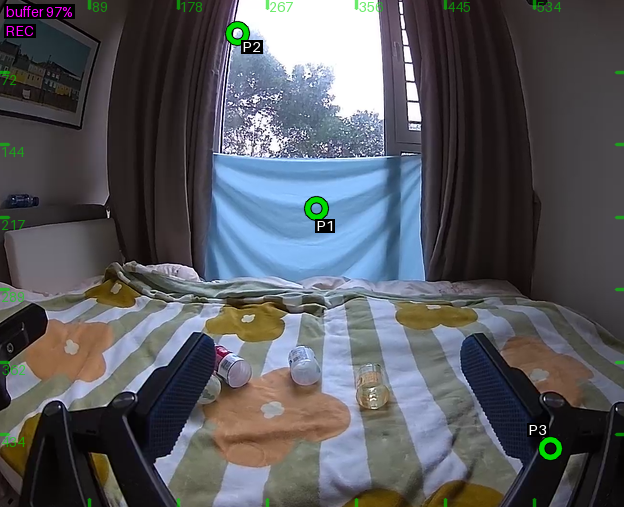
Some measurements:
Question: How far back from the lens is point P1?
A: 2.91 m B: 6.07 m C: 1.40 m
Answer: C: 1.40 m

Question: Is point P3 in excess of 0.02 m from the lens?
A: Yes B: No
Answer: A: Yes

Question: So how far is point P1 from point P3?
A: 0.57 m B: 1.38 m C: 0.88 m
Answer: B: 1.38 m

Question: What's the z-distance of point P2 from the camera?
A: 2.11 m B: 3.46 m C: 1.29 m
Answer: C: 1.29 m

